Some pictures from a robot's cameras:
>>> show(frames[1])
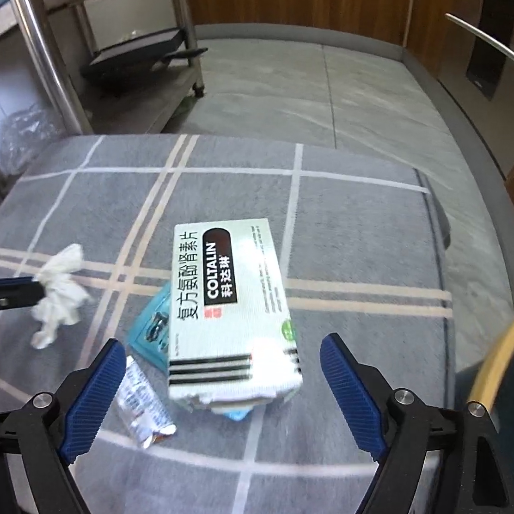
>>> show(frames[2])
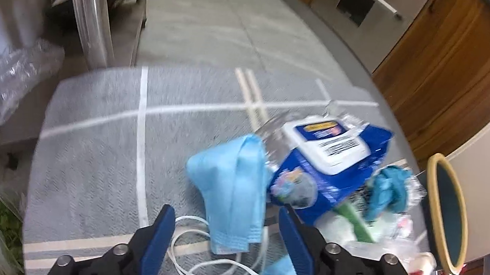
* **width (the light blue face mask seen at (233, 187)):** 4.5 cm
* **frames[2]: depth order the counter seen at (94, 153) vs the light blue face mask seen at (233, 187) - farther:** the counter
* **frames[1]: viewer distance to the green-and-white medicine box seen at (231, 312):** 16.2 cm
